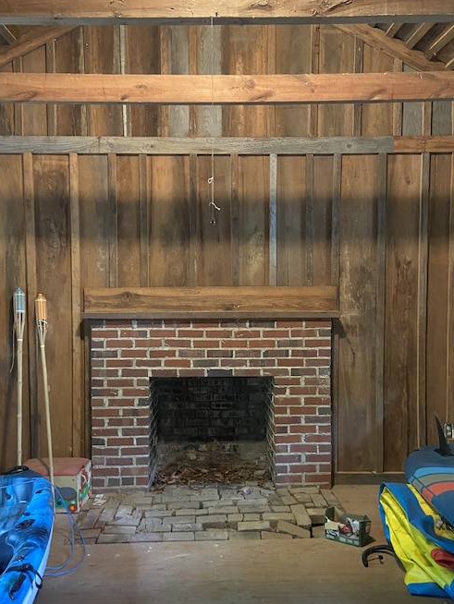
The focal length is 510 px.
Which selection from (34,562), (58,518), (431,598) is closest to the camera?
(34,562)

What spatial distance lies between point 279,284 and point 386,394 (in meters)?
1.18

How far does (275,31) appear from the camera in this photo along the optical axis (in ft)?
12.5

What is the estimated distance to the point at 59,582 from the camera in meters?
2.72

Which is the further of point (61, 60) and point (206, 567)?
point (61, 60)

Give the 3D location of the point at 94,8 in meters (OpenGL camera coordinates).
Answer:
(-0.55, 1.21, -2.11)

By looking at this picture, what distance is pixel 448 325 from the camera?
3928 mm

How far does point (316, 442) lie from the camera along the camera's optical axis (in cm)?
384

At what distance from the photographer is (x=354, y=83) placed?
2.74 metres

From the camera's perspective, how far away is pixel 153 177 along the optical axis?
3816mm

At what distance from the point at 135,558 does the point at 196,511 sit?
0.63m

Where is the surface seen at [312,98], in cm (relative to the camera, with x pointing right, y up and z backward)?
(45, 109, -272)

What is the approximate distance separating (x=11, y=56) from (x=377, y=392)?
366cm

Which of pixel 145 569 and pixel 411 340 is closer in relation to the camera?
pixel 145 569

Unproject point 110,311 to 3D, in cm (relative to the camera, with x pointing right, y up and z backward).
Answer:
(-85, -7, -374)

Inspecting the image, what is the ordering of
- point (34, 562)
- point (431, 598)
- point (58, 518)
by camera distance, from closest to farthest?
point (34, 562), point (431, 598), point (58, 518)

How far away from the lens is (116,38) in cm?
376

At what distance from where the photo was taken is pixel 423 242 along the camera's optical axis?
389 cm

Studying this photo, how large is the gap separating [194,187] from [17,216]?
4.38ft

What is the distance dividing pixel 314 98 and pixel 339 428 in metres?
2.43

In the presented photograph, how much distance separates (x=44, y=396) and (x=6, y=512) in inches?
51.2

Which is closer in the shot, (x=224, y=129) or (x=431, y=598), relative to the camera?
(x=431, y=598)

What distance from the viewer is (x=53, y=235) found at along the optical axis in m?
3.83
